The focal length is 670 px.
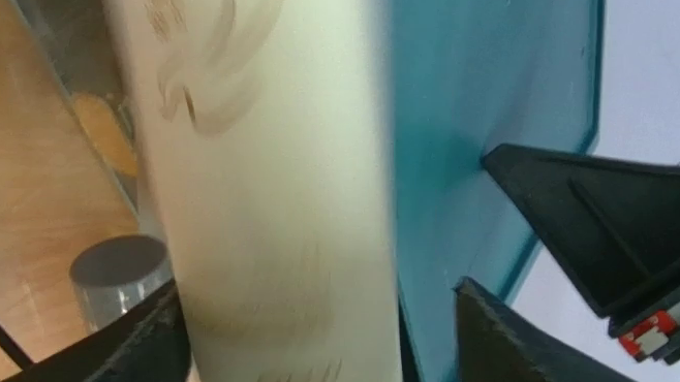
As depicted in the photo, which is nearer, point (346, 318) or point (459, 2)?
point (346, 318)

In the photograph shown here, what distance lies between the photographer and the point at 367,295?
0.13m

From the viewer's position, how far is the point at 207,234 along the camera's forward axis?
11.7cm

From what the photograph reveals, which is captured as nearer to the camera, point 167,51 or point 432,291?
point 167,51

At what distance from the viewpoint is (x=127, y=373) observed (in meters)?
0.10

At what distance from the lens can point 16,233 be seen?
28.6cm

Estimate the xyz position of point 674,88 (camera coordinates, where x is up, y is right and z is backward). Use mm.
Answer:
(84, 272, -550)

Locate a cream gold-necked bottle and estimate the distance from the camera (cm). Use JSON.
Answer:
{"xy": [264, 134], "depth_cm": 10.8}

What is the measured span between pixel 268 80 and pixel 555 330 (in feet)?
1.81

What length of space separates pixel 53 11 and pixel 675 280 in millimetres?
266

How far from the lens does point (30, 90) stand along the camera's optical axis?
27.7cm

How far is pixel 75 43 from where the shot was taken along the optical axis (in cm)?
28.4

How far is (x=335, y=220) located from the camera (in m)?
0.12

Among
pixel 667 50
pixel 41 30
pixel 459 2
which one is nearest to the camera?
pixel 459 2

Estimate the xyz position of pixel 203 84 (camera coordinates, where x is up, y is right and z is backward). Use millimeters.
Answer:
(17, -21, -105)

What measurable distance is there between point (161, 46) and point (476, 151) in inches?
7.84

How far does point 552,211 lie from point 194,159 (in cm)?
19.9

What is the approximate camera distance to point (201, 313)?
125mm
